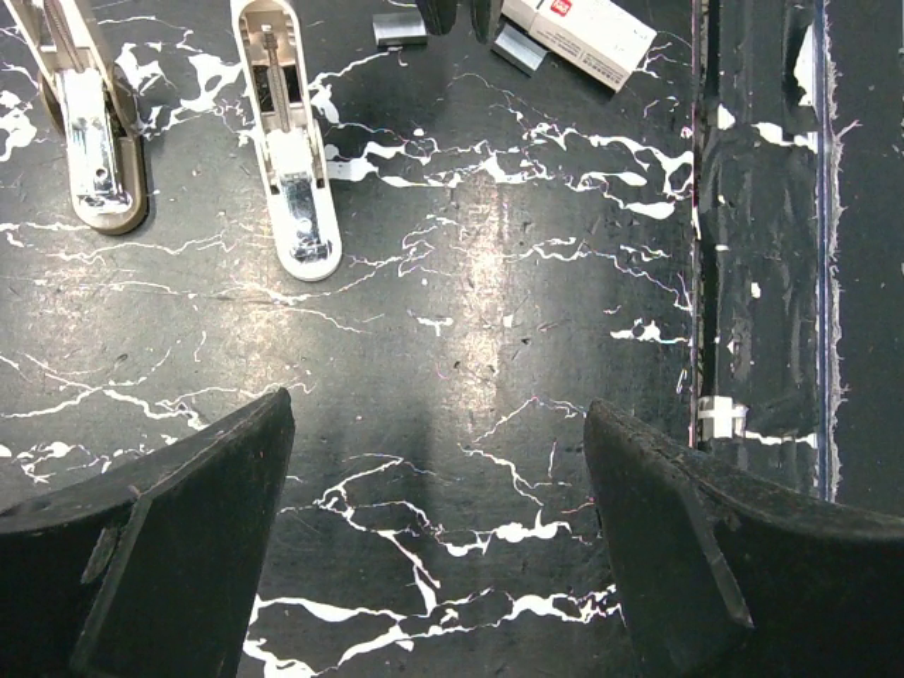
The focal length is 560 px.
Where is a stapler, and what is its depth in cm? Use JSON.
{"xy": [264, 24], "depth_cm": 18.8}
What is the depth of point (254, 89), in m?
0.209
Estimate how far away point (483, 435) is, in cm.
25.4
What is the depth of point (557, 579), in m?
0.253
